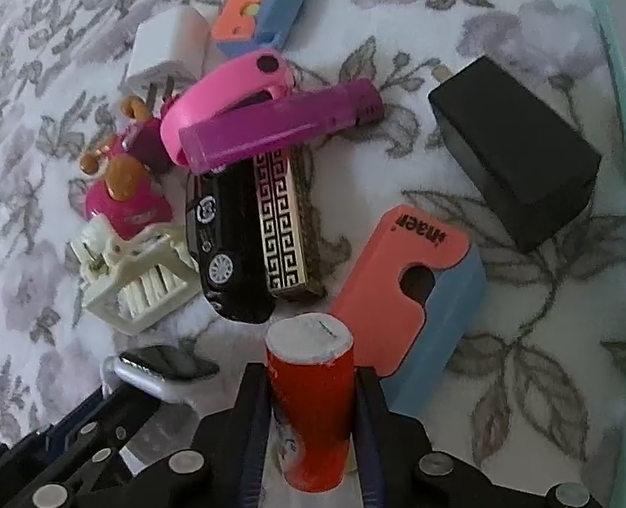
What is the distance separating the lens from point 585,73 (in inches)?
5.80

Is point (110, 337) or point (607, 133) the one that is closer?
point (607, 133)

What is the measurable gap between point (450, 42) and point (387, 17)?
0.036 m

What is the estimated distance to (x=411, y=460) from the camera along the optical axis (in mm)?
79

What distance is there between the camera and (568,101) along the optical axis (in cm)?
14.9

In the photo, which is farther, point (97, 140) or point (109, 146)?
point (97, 140)

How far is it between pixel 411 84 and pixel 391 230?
74mm

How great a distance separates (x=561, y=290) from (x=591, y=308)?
13 mm

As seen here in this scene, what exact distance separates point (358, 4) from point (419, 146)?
0.089 m

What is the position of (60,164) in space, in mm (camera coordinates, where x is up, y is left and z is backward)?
(63, 174, -273)

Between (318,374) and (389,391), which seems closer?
(318,374)

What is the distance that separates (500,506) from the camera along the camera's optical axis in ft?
0.201

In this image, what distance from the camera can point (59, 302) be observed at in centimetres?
23.8

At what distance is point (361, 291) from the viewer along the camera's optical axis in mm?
145

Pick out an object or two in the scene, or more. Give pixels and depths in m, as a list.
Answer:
- coral-and-blue block (415, 285): 0.141 m
- black adapter (518, 161): 0.114 m

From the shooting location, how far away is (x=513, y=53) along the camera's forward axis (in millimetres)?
162

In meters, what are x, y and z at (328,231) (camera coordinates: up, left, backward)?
(0.009, -0.006, -0.178)

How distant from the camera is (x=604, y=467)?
0.115 meters
